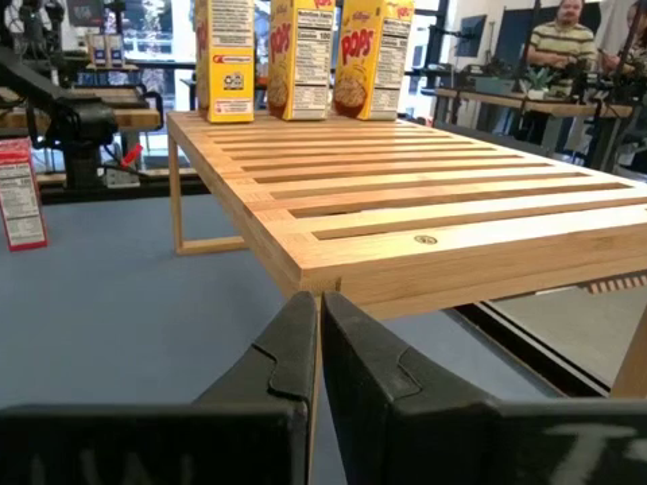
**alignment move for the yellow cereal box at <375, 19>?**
right 7.9 centimeters / up 10.8 centimeters

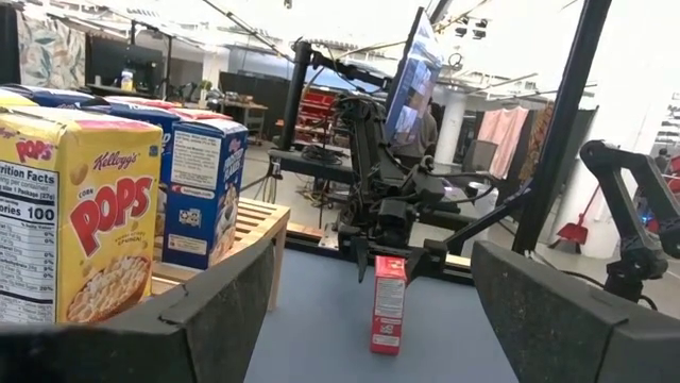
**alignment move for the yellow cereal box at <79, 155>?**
left 13.6 centimeters / up 1.7 centimeters

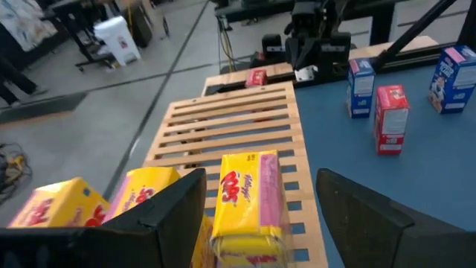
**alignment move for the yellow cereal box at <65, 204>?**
left 14.9 centimeters / down 6.0 centimeters

